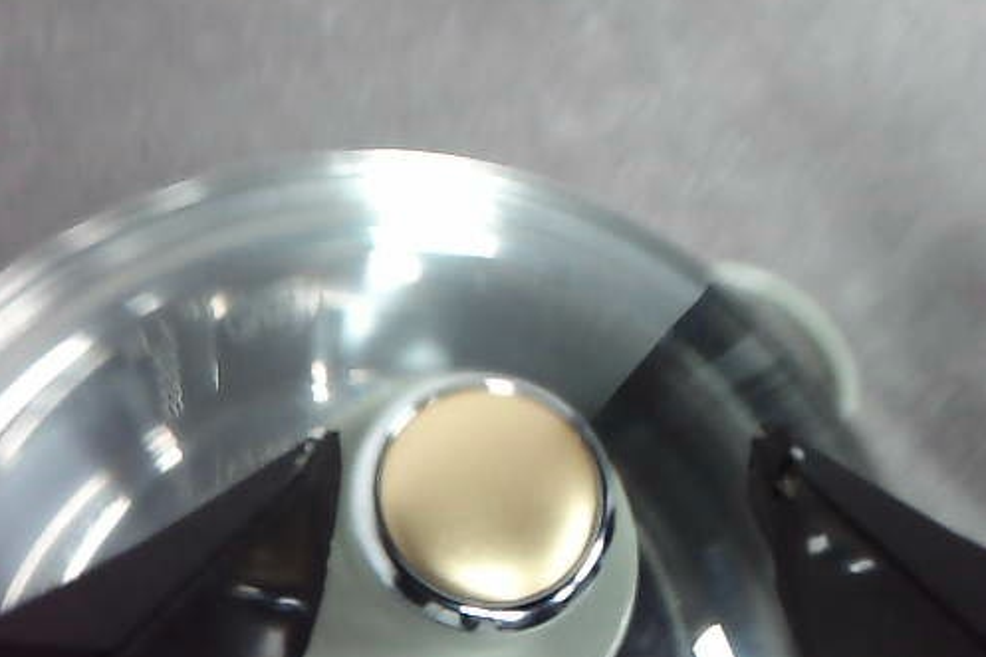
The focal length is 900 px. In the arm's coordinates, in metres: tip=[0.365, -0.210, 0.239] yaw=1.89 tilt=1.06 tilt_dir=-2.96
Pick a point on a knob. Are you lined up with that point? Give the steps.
Knob: at (491, 497)
Spot straight below the gripper: (510, 534)
Error right in the image ~ -0.003 m
Error up in the image ~ 0.005 m
Image right, in the arm's axes = (cos(yaw), sin(yaw)) = (cos(1.89), sin(1.89)) = (-0.314, 0.949)
Image up, in the arm's axes = (-sin(yaw), cos(yaw)) = (-0.949, -0.314)
Move = error right * image right + error up * image up = -0.003 * (-0.314, 0.949) + 0.005 * (-0.949, -0.314) = (-0.004, -0.004) m
Goal = tip + move = (0.365, -0.210) + (-0.004, -0.004) = (0.361, -0.214) m
Distance to move = sqrt((-0.004)**2 + (-0.004)**2) = 0.006 m
Lined up (within 0.02 m)? 0.006 < 0.02, so yes
